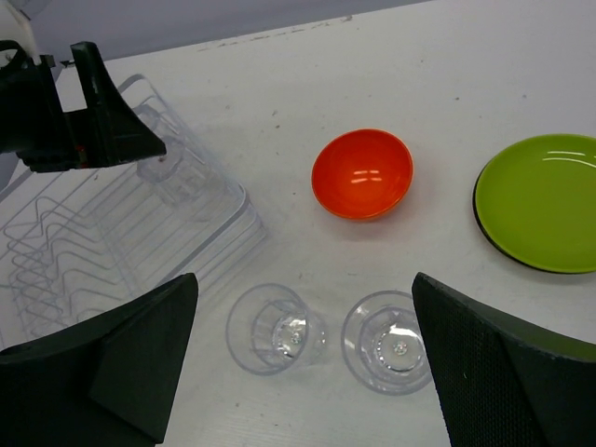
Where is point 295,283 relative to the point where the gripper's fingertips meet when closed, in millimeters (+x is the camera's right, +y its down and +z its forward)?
(-10, 47, 290)

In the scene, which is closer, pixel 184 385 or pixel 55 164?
pixel 55 164

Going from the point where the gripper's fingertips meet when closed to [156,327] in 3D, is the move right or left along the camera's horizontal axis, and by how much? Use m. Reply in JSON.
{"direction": "left", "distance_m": 0.043}

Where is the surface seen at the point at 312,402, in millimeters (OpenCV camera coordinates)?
(7, 182, 382)

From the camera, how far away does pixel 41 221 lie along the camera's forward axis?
61.8cm

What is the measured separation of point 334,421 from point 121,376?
330 millimetres

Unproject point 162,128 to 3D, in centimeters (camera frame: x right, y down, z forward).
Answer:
(-18.5, -13.0, 47.3)

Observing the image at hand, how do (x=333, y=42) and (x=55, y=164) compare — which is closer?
(x=55, y=164)

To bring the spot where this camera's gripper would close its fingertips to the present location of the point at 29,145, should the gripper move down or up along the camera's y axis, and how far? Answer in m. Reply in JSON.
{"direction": "up", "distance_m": 0.087}

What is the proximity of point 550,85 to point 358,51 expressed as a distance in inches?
10.18

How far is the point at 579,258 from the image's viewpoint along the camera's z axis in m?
0.34

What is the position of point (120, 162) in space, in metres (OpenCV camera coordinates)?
(-0.161, -0.058, 0.317)

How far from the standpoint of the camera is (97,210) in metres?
0.60

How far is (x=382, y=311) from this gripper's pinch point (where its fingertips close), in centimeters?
26.9

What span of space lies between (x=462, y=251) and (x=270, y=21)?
51.9 cm

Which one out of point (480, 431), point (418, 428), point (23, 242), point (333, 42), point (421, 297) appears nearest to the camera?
point (480, 431)

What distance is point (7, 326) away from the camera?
1.846 feet

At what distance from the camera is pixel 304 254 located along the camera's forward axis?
0.45 metres

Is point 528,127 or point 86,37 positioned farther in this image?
point 86,37

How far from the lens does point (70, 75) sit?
783mm

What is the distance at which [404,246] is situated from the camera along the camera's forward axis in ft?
1.36

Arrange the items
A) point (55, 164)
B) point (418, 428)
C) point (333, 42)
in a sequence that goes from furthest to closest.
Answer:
point (333, 42) → point (418, 428) → point (55, 164)

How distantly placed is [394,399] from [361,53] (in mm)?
467

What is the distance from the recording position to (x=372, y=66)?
1.728 ft

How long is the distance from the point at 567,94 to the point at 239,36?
1.687ft

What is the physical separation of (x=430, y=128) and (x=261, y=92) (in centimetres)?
27.1

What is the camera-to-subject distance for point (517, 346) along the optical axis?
8.0 centimetres
